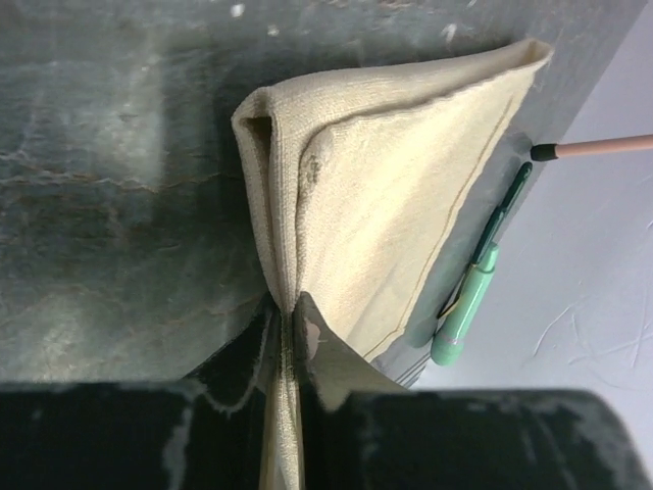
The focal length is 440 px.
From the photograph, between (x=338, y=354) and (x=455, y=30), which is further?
(x=455, y=30)

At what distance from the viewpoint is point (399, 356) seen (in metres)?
0.540

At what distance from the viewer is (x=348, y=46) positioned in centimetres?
13.8

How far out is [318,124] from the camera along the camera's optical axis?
0.123 meters

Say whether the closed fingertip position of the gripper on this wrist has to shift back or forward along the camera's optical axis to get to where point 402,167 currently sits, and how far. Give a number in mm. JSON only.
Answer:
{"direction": "forward", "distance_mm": 49}

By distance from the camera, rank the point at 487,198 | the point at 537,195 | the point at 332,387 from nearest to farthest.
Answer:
the point at 332,387
the point at 487,198
the point at 537,195

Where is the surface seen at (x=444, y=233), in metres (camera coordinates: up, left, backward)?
(0.008, -0.085, -0.327)

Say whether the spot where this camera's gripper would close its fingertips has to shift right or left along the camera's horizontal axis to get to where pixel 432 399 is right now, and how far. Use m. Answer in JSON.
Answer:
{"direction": "right", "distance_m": 0.022}

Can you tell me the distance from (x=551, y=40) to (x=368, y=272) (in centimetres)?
23.4

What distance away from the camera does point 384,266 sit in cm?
25.7

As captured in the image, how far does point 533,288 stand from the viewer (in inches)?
29.34

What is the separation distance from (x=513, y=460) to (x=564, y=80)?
1.675ft

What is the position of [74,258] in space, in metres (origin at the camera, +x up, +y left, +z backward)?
(-0.003, 0.057, -0.096)

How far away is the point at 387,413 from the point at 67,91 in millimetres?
79

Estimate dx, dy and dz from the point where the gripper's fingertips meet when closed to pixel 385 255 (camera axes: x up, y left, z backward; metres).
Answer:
(0.013, -0.046, -0.098)

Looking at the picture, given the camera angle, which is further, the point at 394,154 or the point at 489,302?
the point at 489,302

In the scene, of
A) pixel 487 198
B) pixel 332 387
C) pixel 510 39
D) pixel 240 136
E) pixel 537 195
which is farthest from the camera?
pixel 537 195

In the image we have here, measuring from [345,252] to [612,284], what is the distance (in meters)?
0.655

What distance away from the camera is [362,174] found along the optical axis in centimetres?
16.5

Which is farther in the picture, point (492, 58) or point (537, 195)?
point (537, 195)

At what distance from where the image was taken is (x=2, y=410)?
3.0 cm

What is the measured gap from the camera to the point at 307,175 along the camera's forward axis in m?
0.124

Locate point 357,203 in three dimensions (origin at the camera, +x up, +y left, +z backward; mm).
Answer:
(16, -12, -178)

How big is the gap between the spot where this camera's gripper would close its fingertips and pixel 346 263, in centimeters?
6.0

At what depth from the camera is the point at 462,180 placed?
0.979 feet

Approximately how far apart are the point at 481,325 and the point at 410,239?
0.574 metres

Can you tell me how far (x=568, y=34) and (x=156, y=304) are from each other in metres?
0.390
